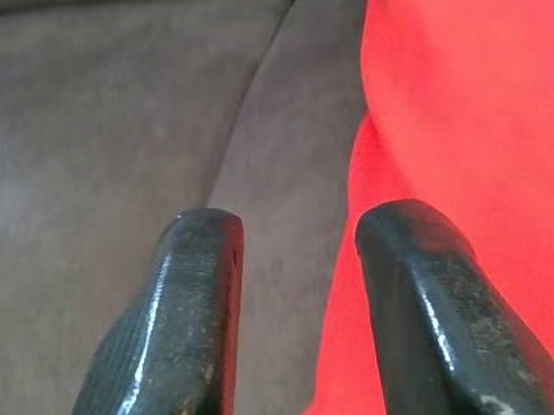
[request] Of the spot at pixel (547,80) and the spot at pixel (242,76), which lies nearer to the camera?
A: the spot at pixel (547,80)
B: the spot at pixel (242,76)
[reply] A
[request] The spot at pixel (423,347) is how far from the camera?
A: 7 centimeters
B: 14 centimeters
[reply] A
[request] How much more distant from the viewpoint is the spot at pixel (231,159) than the spot at pixel (263,260)?
A: 12 centimeters
B: 7 centimeters
[reply] B
[request] Which lies at the greater depth: the spot at pixel (152,126) or the spot at pixel (481,60)?
A: the spot at pixel (481,60)
B: the spot at pixel (152,126)
[reply] B
[request] I need the actual distance from the spot at pixel (152,126) to the spot at pixel (263,260), not the on-screen one.
A: 35 centimeters
B: 9 centimeters
C: 5 centimeters
D: 18 centimeters
[reply] D
